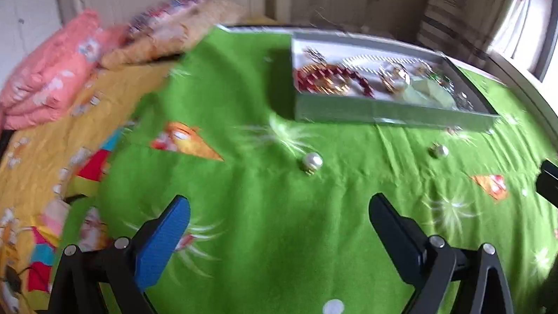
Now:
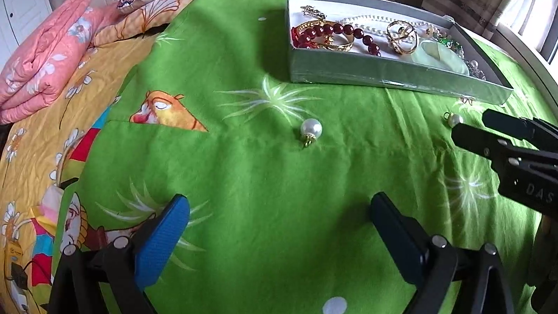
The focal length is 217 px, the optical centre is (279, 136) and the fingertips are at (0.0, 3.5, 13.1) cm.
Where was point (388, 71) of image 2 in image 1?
[380, 110]
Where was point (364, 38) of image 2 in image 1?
[360, 80]
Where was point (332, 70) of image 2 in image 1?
[331, 110]
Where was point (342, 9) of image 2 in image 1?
[341, 50]
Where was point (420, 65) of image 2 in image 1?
[408, 104]
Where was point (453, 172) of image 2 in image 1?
[437, 195]
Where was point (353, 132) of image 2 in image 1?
[348, 163]
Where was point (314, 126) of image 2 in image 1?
[314, 158]
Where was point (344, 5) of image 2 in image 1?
[343, 47]
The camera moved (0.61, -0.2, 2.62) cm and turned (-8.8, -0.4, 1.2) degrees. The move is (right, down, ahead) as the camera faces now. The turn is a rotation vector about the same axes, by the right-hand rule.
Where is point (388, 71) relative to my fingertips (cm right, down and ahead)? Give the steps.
In image 1: (380, 110)
Lens distortion: too large to triangulate
Depth ≈ 15.4 cm
Right of the camera ≈ 8.7 cm
Down from the camera ≈ -5.2 cm
Offset = (right, down, depth) − fingertips = (8.7, -5.2, 15.4) − (0.0, 3.5, 13.1) = (8.7, -8.7, 2.3) cm
Would the fingertips close on that exact spot? no
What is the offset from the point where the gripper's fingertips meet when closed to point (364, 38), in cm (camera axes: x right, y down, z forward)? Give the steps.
In image 1: (360, 80)
Lens distortion: too large to triangulate
Depth ≈ 19.3 cm
Right of the camera ≈ 8.7 cm
Down from the camera ≈ -9.9 cm
Offset = (right, down, depth) − fingertips = (8.7, -9.9, 19.3) − (0.0, 3.5, 13.1) = (8.7, -13.4, 6.2) cm
Would the fingertips close on that exact spot? no
